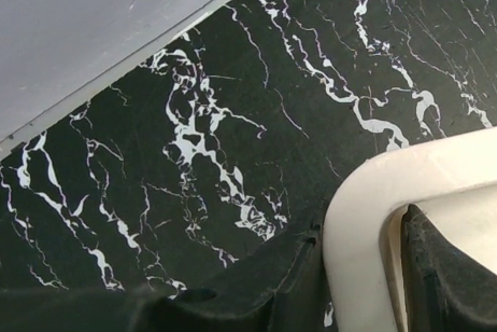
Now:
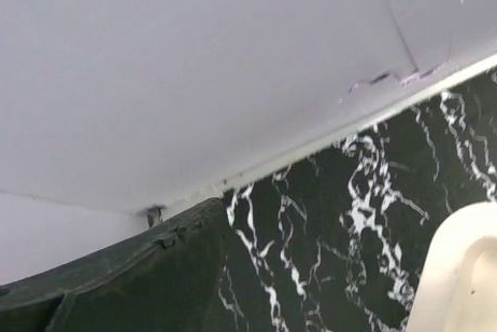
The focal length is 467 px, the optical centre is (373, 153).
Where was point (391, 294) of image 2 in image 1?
[239, 223]
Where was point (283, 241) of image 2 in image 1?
[100, 192]
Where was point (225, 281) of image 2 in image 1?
[36, 256]
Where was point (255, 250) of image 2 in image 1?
[66, 210]
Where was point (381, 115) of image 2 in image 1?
[191, 22]
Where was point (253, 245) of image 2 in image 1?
[62, 204]
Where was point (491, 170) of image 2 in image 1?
[326, 63]
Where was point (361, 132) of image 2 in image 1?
[170, 44]
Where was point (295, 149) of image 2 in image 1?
[93, 80]
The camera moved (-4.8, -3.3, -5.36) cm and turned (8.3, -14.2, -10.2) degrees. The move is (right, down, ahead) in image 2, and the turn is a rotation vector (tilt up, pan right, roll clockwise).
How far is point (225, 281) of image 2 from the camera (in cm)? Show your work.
Same point in image 1: (36, 256)
Lens distortion: too large to triangulate
Depth by eye ≈ 52.3 cm
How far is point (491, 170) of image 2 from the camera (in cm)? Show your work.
Same point in image 1: (326, 63)
Lens distortion: small
Without the rotation = (326, 63) rotated by (-8.3, 14.2, 10.2) degrees = (452, 135)
Parallax in x = 452 − 491 = -39 px
Pixels from centre = 452 − 373 = 79 px
Depth = (focal length × move right − pixels from centre × move ahead) / parallax = (467 × (-4.8) − 79 × (-5.36)) / (-39) = (-2241.6 − (-423.44)) / (-39) = -1818.16 / (-39) = 46.6 cm
